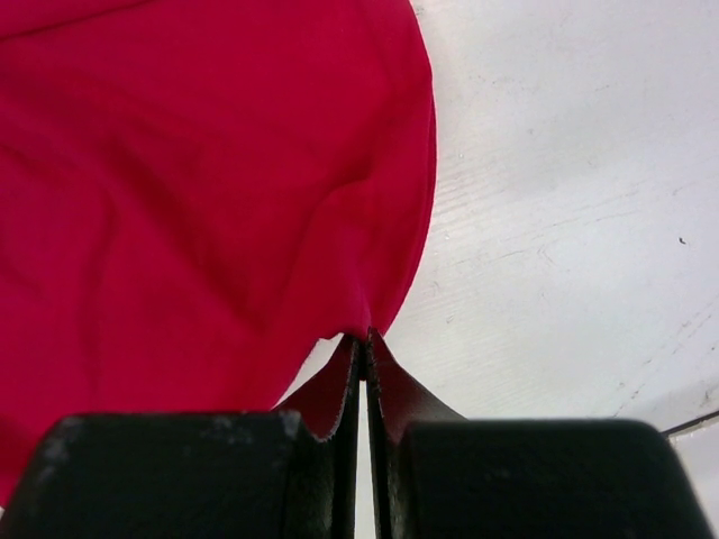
Question: What's the distance from my viewpoint to the spot at (595, 280)? A rough figure will do.
Answer: Approx. 251 millimeters

Question: how far away is the spot at (590, 266) from the camera in this shot
A rough figure will do.
Answer: Approx. 247 millimeters

Question: As seen in the photo, which lies farther from the camera: the spot at (149, 509) or the spot at (305, 229)?
Answer: The spot at (305, 229)

Question: What's the z-distance of the spot at (319, 264) from the camera? A rough figure will do.
Answer: Approx. 197 millimeters

Question: camera to the spot at (340, 212) distance pls
A rough figure will do.
Answer: Approx. 193 millimeters

Question: Estimate depth: the spot at (364, 509). A rough figure will do.
Answer: Approx. 94 millimeters

